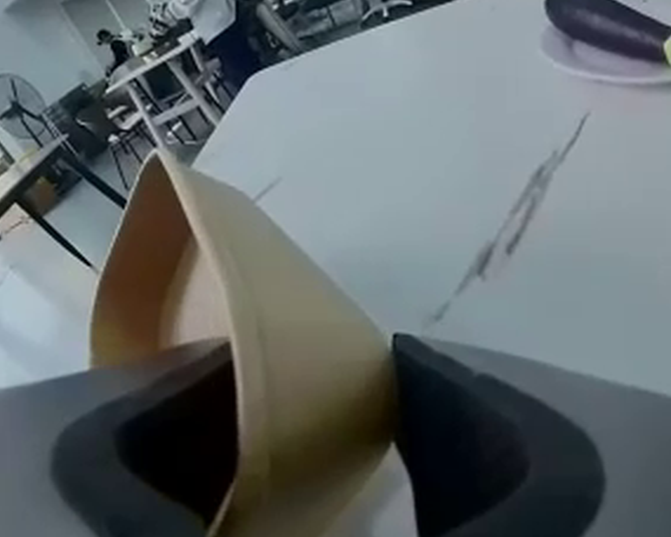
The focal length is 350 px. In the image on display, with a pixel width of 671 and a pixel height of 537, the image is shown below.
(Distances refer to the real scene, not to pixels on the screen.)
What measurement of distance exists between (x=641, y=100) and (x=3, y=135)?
4.980 m

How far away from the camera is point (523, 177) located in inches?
6.78

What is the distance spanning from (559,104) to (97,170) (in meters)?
3.835

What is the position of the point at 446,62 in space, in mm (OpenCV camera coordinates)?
(107, -187, 285)

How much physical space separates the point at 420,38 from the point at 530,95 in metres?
0.201

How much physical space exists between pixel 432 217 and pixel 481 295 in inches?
2.11

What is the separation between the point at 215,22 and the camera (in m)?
1.457

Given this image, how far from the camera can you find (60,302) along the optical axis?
166.4 centimetres

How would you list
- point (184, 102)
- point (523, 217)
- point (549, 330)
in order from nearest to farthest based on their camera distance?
1. point (549, 330)
2. point (523, 217)
3. point (184, 102)

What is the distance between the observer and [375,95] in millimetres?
296

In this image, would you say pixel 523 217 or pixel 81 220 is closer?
pixel 523 217

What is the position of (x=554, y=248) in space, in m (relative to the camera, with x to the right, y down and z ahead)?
(0.096, -0.005, 0.144)

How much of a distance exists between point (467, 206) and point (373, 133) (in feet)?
0.377

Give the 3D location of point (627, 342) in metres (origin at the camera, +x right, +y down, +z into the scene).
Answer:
(0.104, 0.033, 0.112)

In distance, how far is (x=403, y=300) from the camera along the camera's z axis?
165 millimetres

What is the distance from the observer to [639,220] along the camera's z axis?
0.128 m

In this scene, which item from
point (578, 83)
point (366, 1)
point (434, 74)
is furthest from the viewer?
point (366, 1)

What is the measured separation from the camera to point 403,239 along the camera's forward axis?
0.186 m

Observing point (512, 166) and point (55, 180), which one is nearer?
point (512, 166)

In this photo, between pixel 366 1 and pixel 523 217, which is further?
pixel 366 1

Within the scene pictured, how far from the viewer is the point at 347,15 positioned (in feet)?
11.129

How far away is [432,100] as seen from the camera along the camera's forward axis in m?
0.255

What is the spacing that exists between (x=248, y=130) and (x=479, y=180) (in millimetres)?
267
